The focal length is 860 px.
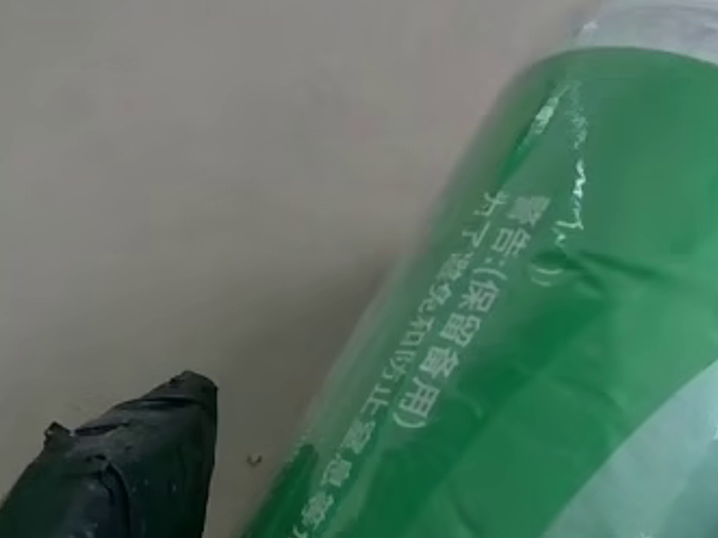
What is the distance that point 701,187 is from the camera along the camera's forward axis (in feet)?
0.270

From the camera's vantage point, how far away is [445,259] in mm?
83

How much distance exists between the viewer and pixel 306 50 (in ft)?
0.495

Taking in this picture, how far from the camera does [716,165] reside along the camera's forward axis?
0.275ft

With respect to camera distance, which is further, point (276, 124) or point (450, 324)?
point (276, 124)

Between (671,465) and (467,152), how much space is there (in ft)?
0.132

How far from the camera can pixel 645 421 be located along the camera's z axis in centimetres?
7.2

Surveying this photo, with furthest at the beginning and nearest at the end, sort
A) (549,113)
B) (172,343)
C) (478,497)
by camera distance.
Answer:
(172,343), (549,113), (478,497)

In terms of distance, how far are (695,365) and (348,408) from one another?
0.104 feet

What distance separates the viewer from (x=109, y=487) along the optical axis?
71 millimetres

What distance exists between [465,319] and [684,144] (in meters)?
0.029

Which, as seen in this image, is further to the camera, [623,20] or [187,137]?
[187,137]

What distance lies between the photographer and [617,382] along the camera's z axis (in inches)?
2.85

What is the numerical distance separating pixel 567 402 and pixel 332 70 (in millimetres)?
92

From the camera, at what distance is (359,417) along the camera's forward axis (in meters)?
0.077

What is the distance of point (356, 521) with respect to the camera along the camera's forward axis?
0.072 m

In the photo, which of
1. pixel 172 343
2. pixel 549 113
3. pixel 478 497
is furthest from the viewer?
pixel 172 343

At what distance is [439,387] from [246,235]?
0.215 feet

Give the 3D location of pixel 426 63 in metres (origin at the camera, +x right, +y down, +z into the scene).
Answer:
(0.012, -0.034, 0.149)

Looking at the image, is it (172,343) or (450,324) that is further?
(172,343)

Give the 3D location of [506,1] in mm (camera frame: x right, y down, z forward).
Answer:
(26, -47, 155)

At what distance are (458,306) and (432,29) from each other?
85 mm

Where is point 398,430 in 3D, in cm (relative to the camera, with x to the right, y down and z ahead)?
(0.3, 1.4, 7.5)
